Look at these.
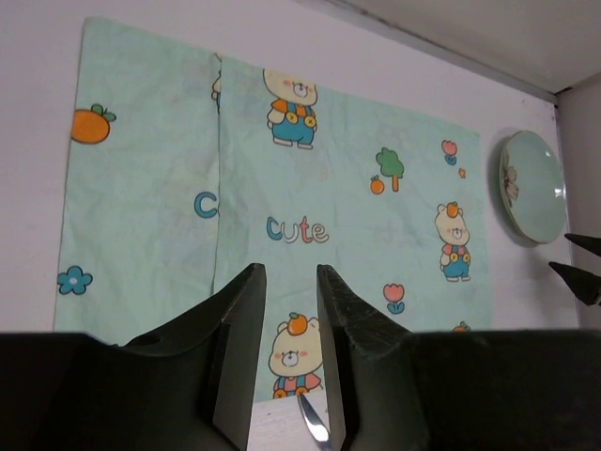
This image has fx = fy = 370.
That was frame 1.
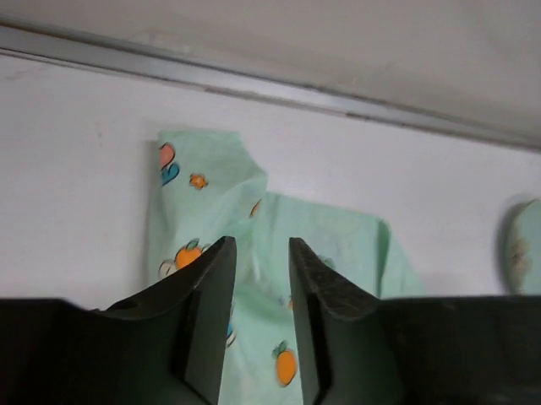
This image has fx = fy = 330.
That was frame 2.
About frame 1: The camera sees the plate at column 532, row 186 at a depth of 26.2 in.
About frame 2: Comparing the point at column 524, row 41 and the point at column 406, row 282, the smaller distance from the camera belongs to the point at column 524, row 41.
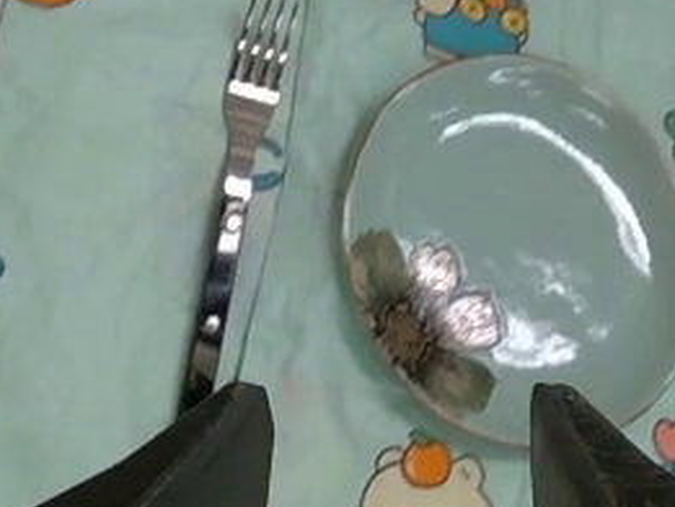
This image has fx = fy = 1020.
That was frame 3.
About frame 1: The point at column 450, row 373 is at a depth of 1.2 in.
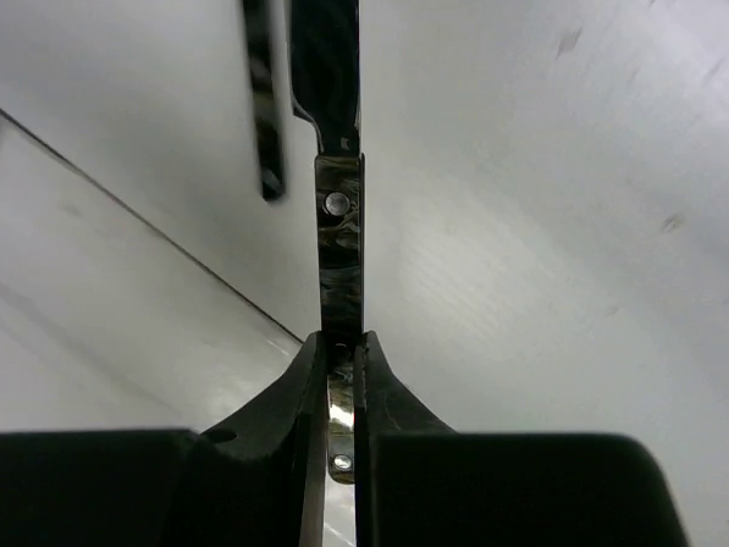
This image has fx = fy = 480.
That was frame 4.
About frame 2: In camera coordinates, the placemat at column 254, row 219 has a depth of 14.0 in.
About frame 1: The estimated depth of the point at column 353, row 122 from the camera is 18.7 in.
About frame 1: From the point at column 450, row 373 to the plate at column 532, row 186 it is 29.9 in.
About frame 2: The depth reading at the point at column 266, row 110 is 15.1 in.
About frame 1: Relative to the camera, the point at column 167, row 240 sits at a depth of 13.6 in.
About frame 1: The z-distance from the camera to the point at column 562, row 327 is 26.1 in.
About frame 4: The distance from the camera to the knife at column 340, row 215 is 4.9 in.
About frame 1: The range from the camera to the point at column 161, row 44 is 14.3 in.
